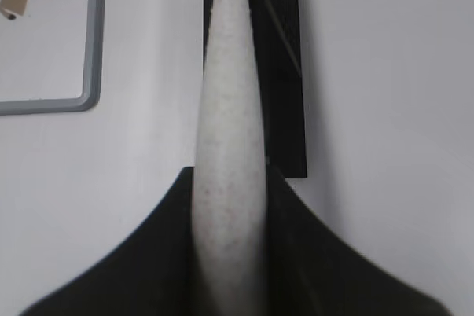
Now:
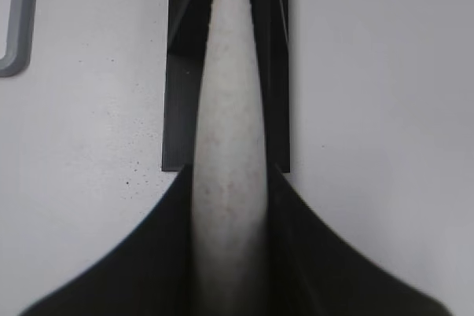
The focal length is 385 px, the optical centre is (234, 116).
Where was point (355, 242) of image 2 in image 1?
[369, 229]
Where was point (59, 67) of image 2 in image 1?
[120, 101]
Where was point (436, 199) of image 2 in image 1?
[439, 189]
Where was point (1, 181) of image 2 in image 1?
[82, 190]
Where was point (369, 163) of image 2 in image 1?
[376, 161]
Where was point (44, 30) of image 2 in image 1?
[108, 73]
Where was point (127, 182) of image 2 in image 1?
hidden
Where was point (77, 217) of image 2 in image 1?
[139, 216]
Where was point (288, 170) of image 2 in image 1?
[305, 171]
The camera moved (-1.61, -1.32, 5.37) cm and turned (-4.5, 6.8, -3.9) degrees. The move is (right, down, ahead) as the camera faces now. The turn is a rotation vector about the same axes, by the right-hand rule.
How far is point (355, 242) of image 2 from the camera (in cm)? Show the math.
Match in image 1: (369, 229)
Lens distortion: small
With the camera's turn undone = (369, 229) rotated by (4.5, -6.8, 3.9) degrees = (311, 201)
Shift in x = 311 - 355 = -44 px
Pixels from centre = 311 - 234 = 77 px
Depth = (focal length * move right - pixels from centre * move ahead) / shift = (385 * (-1.61) - 77 * 5.37) / (-44) = (-619.85 - 413.49) / (-44) = -1033.34 / (-44) = 23.5 cm
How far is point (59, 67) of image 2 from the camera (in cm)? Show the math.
Match in image 1: (120, 101)
Lens distortion: small
With the camera's turn undone = (120, 101) rotated by (4.5, -6.8, 3.9) degrees = (70, 59)
Shift in x = 70 - 59 = 11 px
Pixels from centre = 70 - 234 = -164 px
Depth = (focal length * move right - pixels from centre * move ahead) / shift = (385 * (-1.61) - (-164) * 5.37) / 11 = (-619.85 - (-880.68)) / 11 = 260.83 / 11 = 23.7 cm
